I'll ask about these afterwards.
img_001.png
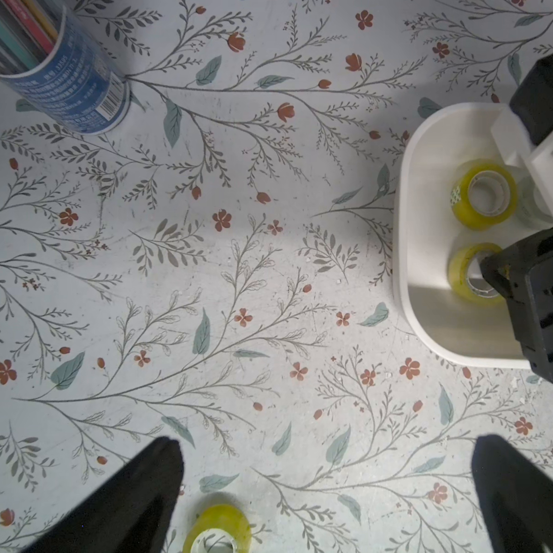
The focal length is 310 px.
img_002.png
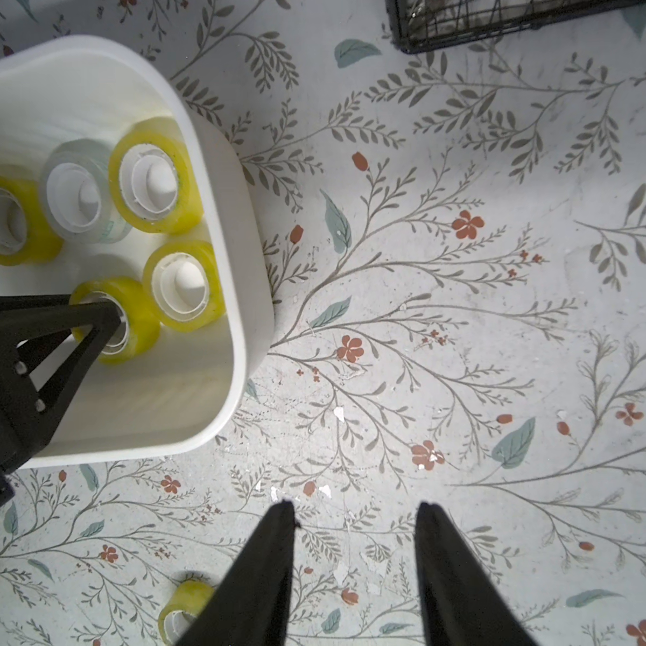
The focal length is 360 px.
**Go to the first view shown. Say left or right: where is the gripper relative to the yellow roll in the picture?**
left

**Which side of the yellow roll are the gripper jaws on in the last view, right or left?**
right

